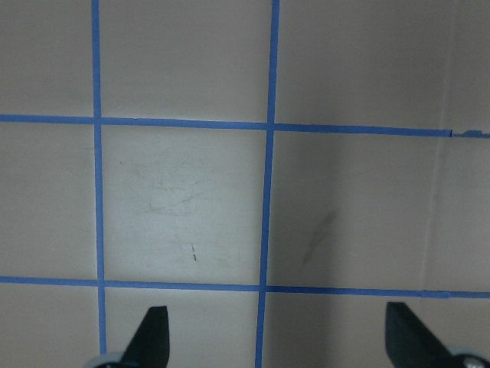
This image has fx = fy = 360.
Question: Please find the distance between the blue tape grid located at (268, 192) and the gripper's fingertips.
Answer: 35.6 centimeters

